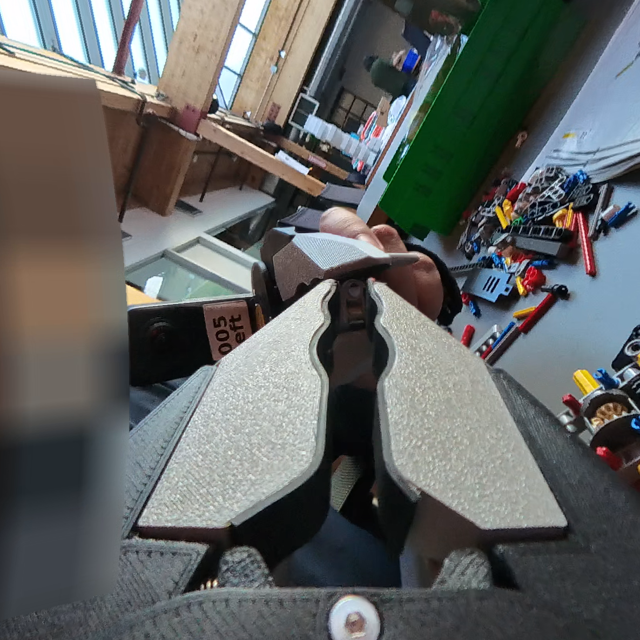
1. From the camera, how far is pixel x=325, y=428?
It's about 81 mm away.
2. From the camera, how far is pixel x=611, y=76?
It's about 326 mm away.
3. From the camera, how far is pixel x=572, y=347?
It's about 225 mm away.
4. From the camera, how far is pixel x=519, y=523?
It's about 62 mm away.
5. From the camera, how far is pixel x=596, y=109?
It's about 323 mm away.
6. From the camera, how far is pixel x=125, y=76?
It's about 5119 mm away.
